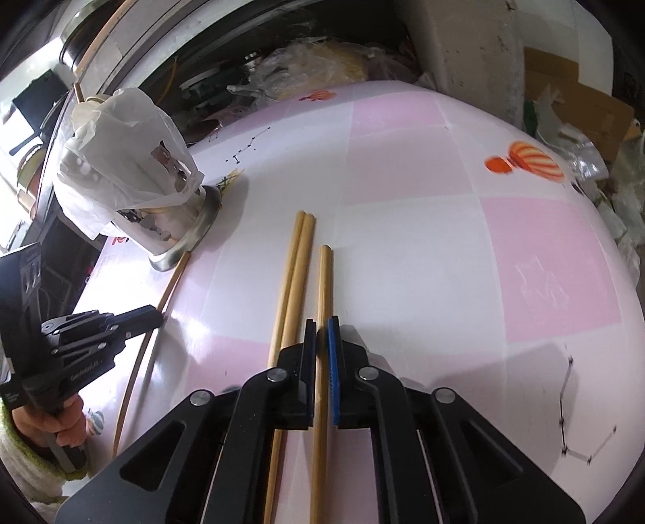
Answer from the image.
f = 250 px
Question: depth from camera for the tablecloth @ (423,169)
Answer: 16.8 cm

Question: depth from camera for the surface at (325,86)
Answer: 32.0 cm

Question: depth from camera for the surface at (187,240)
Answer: 22.3 cm

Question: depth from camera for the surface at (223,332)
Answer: 16.1 cm

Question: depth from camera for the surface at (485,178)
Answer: 14.2 cm

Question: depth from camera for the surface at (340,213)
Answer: 17.5 cm

